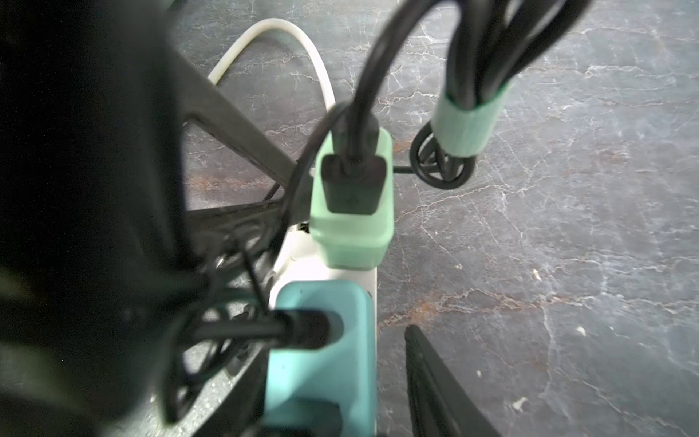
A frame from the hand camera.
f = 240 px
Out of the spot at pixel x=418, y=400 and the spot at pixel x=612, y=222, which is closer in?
the spot at pixel x=418, y=400

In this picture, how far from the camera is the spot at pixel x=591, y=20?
approx. 20.1 cm

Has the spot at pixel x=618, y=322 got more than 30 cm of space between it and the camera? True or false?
false

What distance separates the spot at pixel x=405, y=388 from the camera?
approx. 12.2 cm

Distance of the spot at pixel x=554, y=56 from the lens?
approx. 19.0 cm

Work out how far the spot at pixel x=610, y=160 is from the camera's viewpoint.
approx. 15.7 cm

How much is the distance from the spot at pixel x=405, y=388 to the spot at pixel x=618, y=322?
approx. 11.4 cm

